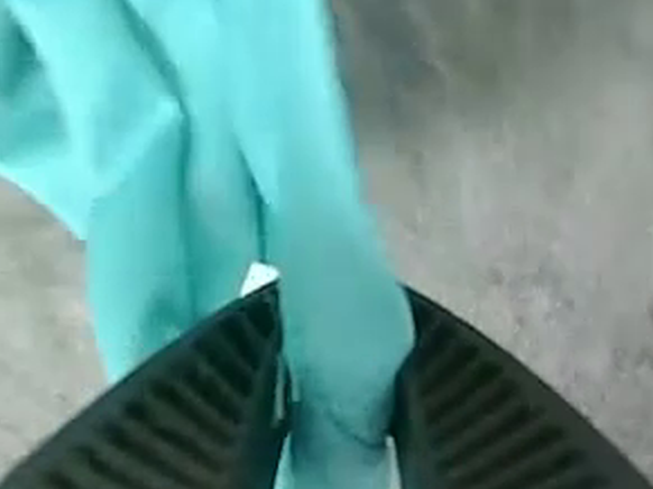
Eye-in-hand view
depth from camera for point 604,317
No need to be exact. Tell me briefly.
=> The camera is separated from point 604,317 by 24 centimeters.
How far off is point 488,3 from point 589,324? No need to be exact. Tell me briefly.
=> The real-world distance between point 589,324 and point 488,3 is approximately 8 centimeters.
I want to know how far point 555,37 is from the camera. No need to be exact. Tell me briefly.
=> From the lens, point 555,37 is about 22 centimeters away.
